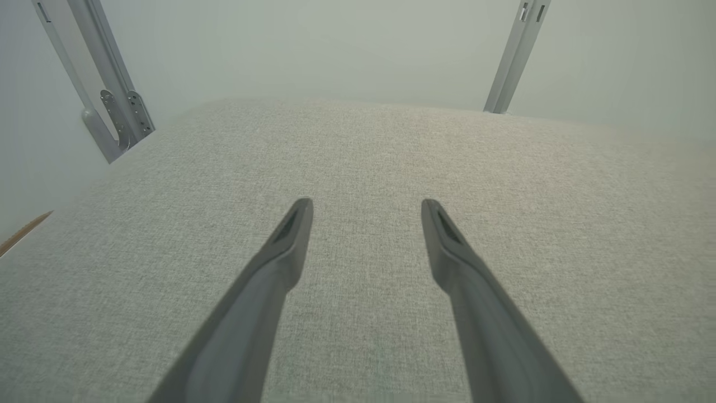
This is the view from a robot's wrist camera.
farther from camera (point (342, 290) vs point (274, 25)) = point (274, 25)
line length point (182, 374) to point (589, 224) (cm) = 29
distance point (372, 36) to point (479, 204) (cm) = 46
point (589, 224) depth (from camera) (cm) = 22
point (182, 374) distance from viewpoint (cm) = 5
point (101, 344) depth (cm) = 14
